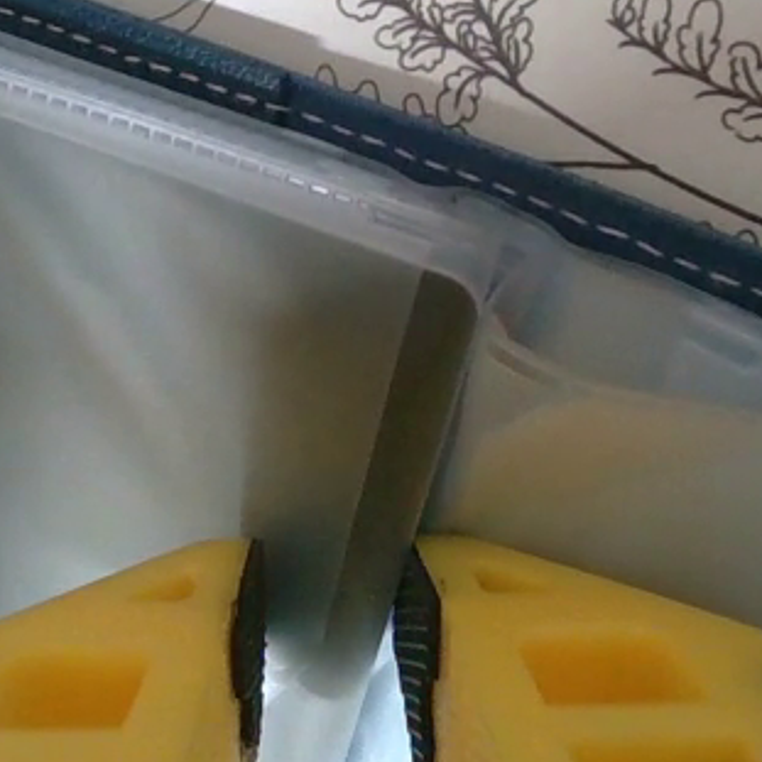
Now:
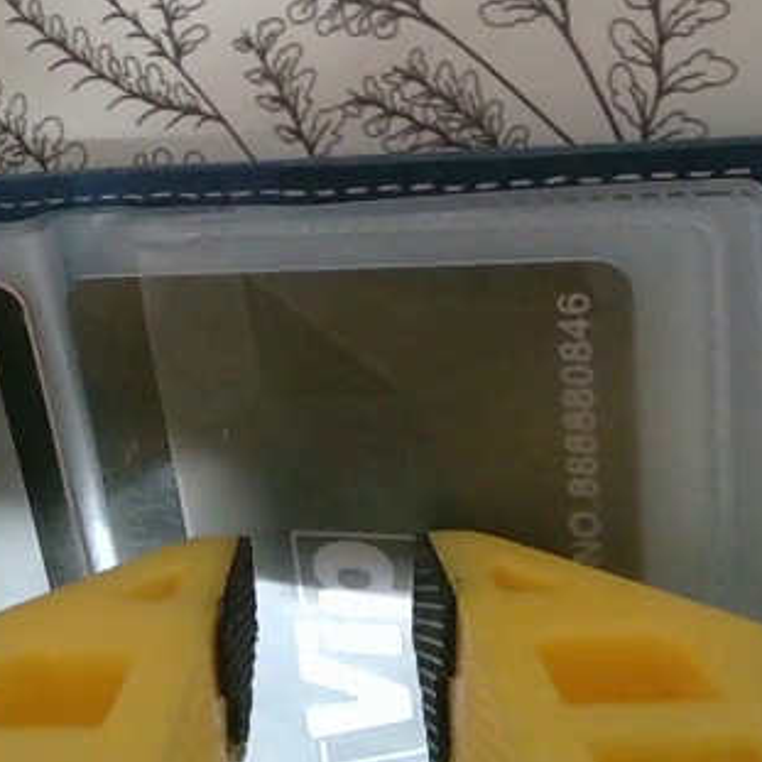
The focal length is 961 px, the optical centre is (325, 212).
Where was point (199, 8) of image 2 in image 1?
out of view
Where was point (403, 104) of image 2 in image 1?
out of view
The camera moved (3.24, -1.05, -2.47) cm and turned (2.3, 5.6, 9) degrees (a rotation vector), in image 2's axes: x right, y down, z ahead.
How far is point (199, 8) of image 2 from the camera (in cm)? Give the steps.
Same point in image 1: out of view, so can't triangulate
Estimated depth ≈ 9.4 cm
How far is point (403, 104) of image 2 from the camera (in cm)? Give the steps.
Same point in image 1: out of view, so can't triangulate
Estimated depth ≈ 9.1 cm
